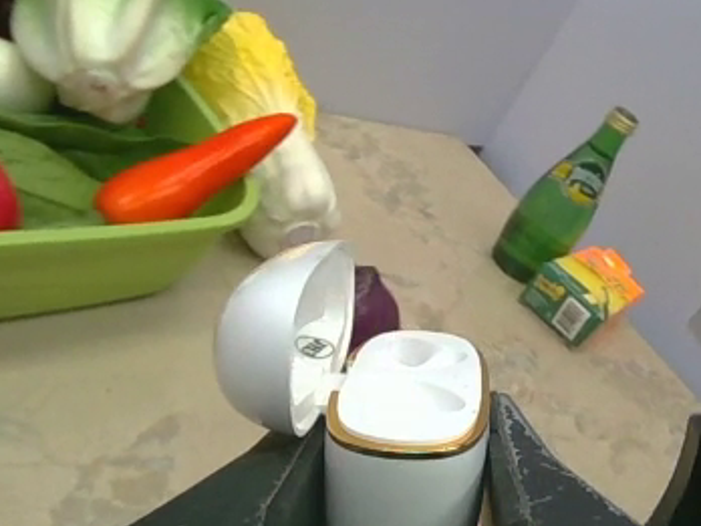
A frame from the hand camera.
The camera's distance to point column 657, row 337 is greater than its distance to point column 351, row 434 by 73 centimetres.
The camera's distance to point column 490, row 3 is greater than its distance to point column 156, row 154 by 31 centimetres.
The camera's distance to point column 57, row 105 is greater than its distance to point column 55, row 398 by 8 centimetres.
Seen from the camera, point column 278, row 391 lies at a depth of 10 centimetres.
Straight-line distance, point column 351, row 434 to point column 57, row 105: 45 centimetres.
